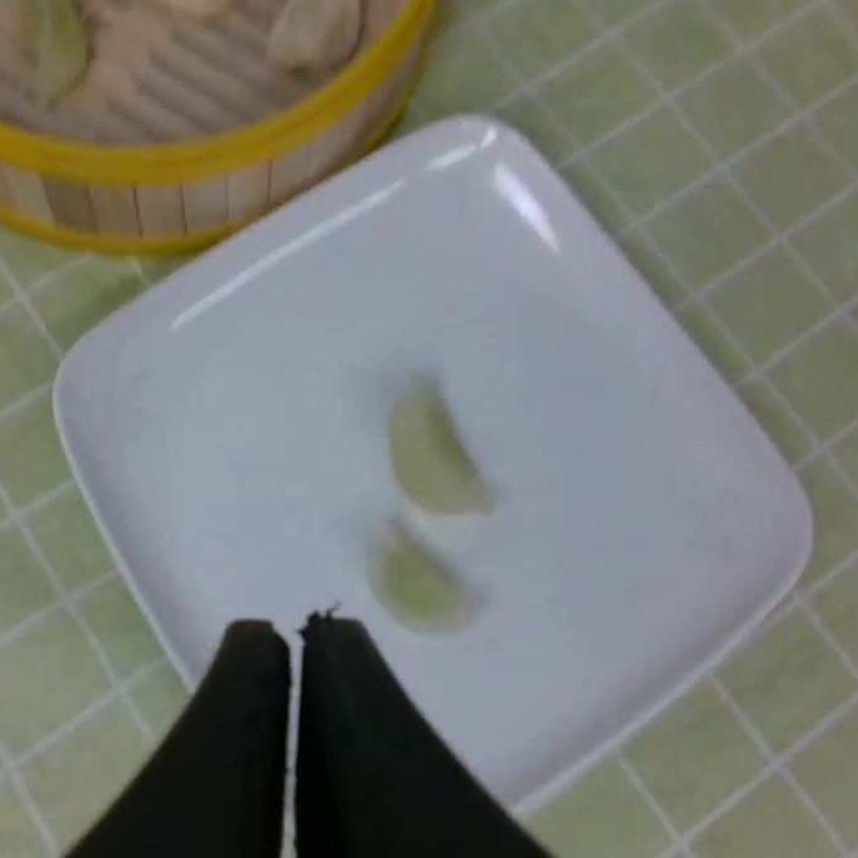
Could a parallel gripper set to 0.4 metres close around the plate at pixel 440,269? Yes or no?
Answer:
yes
Give me the range from the camera to the plate at pixel 440,269.
Answer:
0.482 metres
